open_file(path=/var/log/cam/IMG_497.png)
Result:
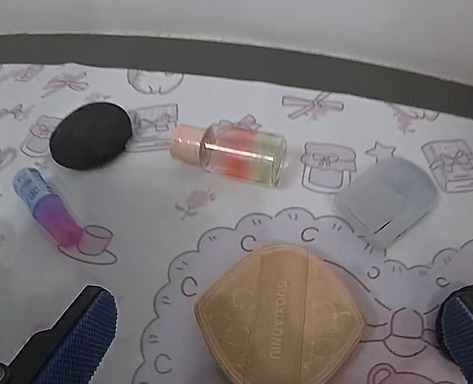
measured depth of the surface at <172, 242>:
0.189 metres
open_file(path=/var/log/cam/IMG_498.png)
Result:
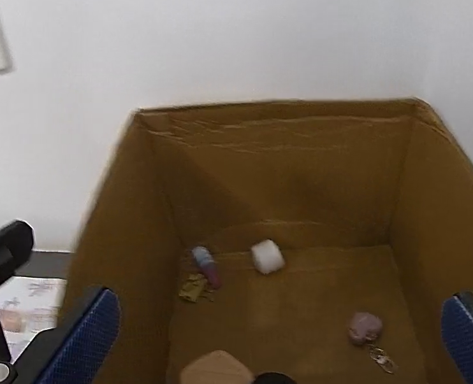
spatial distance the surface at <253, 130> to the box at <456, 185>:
0.179 metres
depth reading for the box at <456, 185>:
0.269 metres
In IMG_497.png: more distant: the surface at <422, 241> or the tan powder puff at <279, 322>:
the surface at <422, 241>
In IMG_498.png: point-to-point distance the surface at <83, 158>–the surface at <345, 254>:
0.316 metres
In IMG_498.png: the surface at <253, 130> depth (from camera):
0.344 metres
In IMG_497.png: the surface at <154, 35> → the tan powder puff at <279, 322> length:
0.263 metres
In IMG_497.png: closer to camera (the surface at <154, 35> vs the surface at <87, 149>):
the surface at <87, 149>
